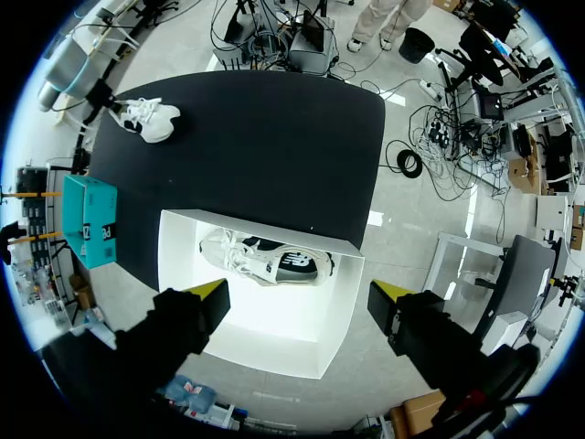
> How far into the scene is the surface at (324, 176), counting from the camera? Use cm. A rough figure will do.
42cm
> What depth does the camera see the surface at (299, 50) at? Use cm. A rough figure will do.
80cm
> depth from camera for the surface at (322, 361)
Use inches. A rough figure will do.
14in
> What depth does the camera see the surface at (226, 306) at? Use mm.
102mm
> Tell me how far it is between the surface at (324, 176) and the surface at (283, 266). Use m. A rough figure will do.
0.21m
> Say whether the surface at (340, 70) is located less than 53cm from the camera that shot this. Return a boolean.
False
